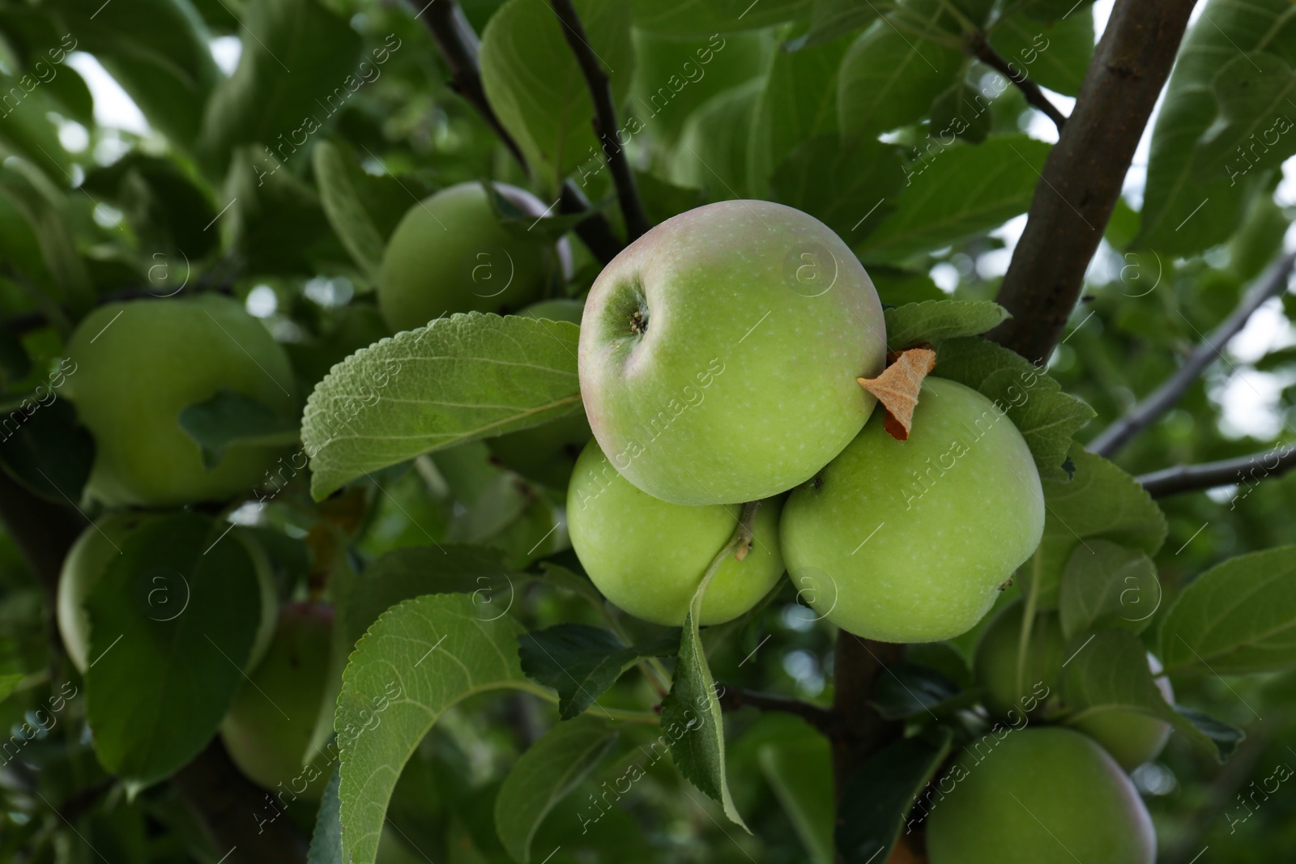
The distance between the lens and the apple cluster at pixel <782, 438> is 0.26 metres.
The z-distance from the camera to the green leaf at pixel <166, 645> is 0.42 metres.
Out of the spot at <890, 115> and the spot at <804, 345>, the one further from the camera is the spot at <890, 115>.
From the viewpoint of this photo, the spot at <671, 86> is 0.50 metres away.
The real-world distance between the spot at <671, 86> and the spot at <804, 345> is approximately 0.26 metres.
